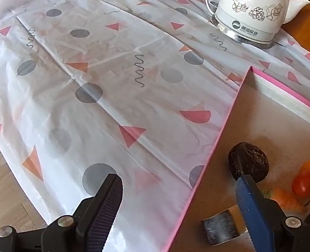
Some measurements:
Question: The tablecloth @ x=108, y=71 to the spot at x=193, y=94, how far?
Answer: 11.1 centimetres

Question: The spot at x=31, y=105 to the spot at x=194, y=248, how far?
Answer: 21.1 centimetres

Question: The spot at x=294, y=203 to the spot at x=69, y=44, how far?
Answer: 34.5 centimetres

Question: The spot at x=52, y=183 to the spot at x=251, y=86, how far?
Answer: 28.9 centimetres

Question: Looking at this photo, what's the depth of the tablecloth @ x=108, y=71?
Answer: 26.6 centimetres

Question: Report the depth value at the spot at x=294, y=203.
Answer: 17.4 centimetres

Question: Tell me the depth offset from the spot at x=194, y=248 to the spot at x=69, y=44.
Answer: 13.7 centimetres

